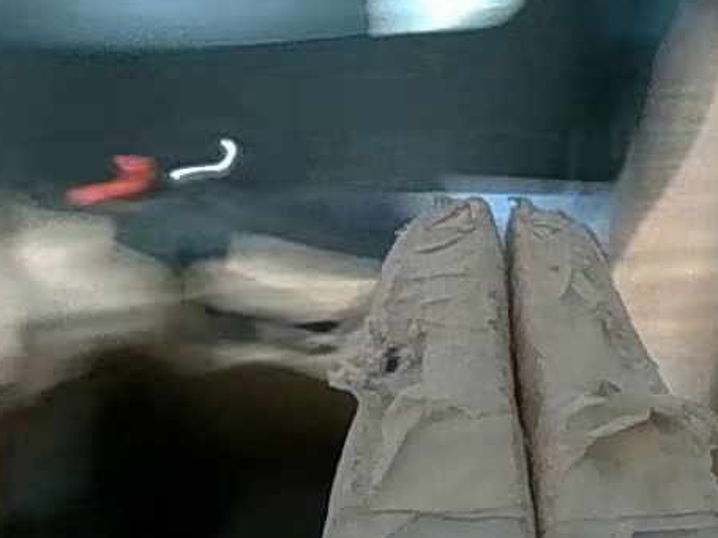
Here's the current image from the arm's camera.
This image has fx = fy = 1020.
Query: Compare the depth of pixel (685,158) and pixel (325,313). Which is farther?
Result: Pixel (325,313)
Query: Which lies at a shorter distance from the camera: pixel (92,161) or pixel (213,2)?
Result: Pixel (213,2)
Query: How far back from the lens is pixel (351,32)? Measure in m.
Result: 0.310 m
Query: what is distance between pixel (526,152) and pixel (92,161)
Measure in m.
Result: 0.152 m
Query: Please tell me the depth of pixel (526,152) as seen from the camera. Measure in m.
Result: 0.338 m
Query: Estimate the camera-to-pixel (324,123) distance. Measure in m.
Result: 0.339 m
